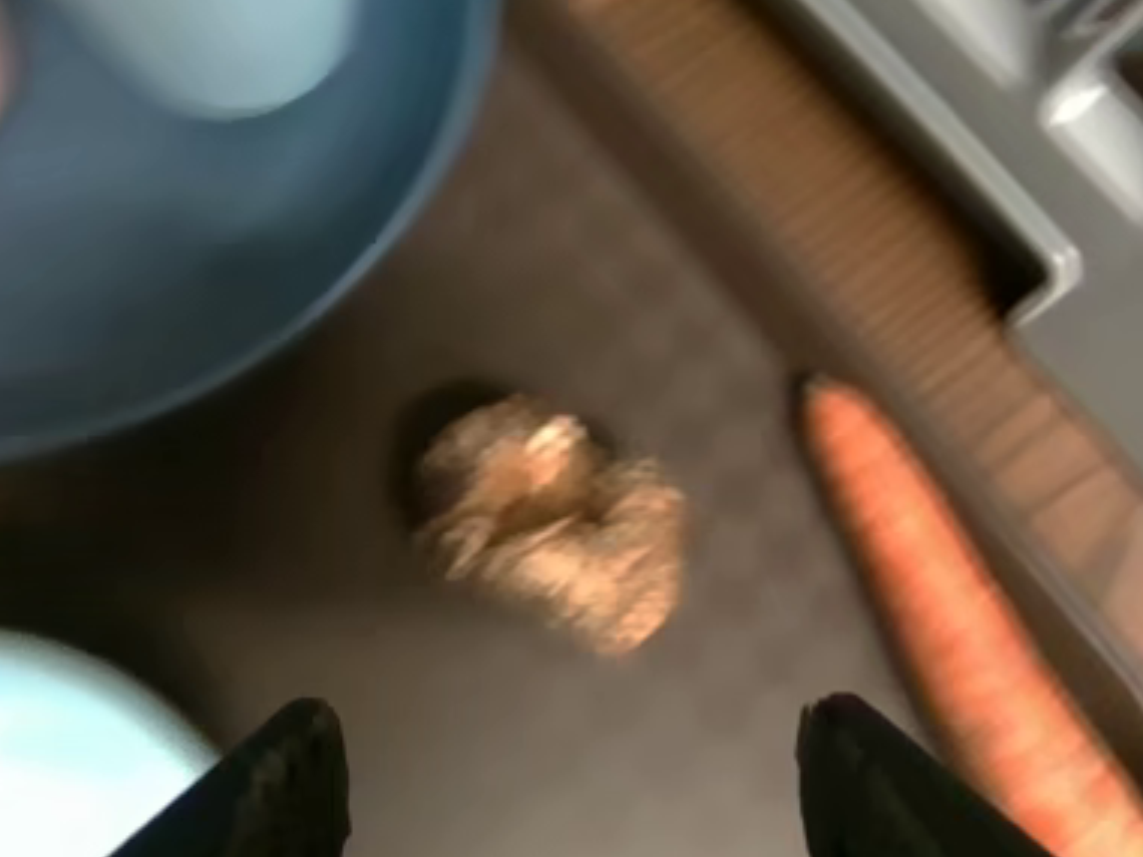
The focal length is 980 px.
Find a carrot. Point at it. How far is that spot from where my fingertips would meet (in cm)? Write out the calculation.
Where the fingertips would meet: at (564, 747), depth ~ 9.5 cm
Carrot: at (1021, 741), depth ~ 20.2 cm
Ahead = object depth - fingertip depth = 20.2 - 9.5 = 10.7 cm
Right of the fingertips ~ 9.4 cm
Down from the fingertips ~ 3.7 cm
Distance = sqrt(ahead**2 + right**2 + down**2) = sqrt(10.7**2 + 9.4**2 + 3.7**2) = 14.7 cm
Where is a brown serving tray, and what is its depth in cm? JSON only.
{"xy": [573, 777], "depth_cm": 21.4}
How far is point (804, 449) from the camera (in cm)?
23.8
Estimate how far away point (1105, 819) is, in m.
0.20
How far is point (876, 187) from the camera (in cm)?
25.8
